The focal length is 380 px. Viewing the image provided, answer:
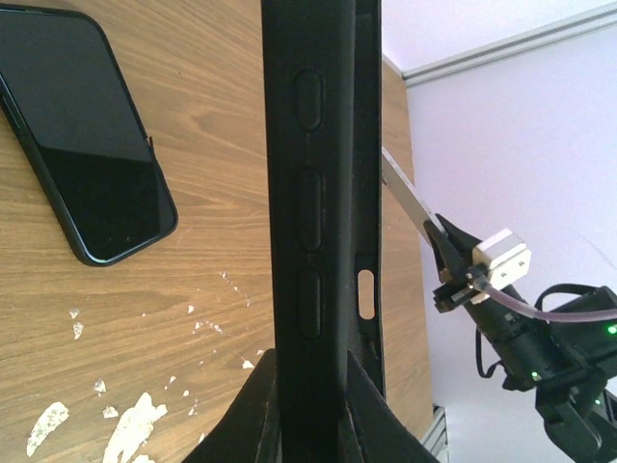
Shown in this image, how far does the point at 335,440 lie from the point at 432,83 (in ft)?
2.891

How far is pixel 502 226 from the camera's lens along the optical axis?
0.747m

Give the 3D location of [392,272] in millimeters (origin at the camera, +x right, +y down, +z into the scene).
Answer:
(146, 63, 643)

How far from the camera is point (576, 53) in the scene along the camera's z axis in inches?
26.60

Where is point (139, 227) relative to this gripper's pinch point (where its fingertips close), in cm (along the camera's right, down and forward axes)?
(-11.4, -4.0, 15.9)

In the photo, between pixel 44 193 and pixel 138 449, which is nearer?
pixel 44 193

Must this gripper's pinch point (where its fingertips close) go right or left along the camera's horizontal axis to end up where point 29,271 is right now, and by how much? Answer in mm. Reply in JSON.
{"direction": "left", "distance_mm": 156}

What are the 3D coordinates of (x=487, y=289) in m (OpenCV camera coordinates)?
(0.170, 0.051, 0.356)

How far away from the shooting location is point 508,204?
741mm

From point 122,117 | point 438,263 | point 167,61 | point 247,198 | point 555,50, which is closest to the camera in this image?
point 122,117

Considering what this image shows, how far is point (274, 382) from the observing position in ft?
0.242

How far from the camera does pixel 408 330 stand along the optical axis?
0.682 m

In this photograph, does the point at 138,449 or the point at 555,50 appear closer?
the point at 138,449

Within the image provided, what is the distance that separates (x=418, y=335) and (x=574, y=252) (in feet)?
1.050

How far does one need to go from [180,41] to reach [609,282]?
2.511 ft

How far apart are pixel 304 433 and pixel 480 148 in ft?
2.676

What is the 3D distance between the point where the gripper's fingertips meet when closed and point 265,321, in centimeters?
27.9

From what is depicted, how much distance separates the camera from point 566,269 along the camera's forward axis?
0.691 m

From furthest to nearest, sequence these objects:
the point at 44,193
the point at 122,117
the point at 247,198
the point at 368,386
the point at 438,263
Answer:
the point at 438,263 > the point at 247,198 > the point at 122,117 > the point at 44,193 > the point at 368,386

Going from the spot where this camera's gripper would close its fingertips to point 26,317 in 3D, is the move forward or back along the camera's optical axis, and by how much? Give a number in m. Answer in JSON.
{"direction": "forward", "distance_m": 0.111}

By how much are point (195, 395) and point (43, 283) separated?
0.141m

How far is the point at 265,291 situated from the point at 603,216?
641 millimetres

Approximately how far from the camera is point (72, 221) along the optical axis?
0.219m

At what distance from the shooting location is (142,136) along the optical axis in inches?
10.31

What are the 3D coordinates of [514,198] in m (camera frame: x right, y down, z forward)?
(0.406, -0.073, 0.736)

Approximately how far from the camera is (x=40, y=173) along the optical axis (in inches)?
8.26

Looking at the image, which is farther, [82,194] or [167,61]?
[167,61]
